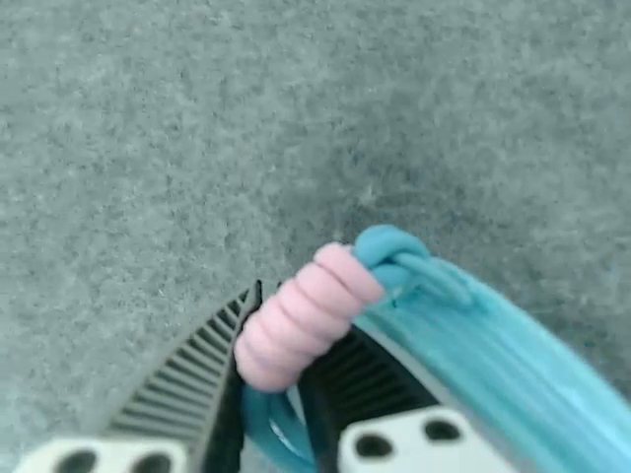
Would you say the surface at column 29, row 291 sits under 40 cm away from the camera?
yep
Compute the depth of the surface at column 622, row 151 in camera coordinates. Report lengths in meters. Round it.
0.23 m
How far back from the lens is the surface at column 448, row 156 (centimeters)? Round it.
23 cm
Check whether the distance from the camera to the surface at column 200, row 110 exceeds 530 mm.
nope
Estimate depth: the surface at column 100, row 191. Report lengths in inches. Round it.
9 in
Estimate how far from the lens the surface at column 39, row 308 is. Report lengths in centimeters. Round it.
22 cm
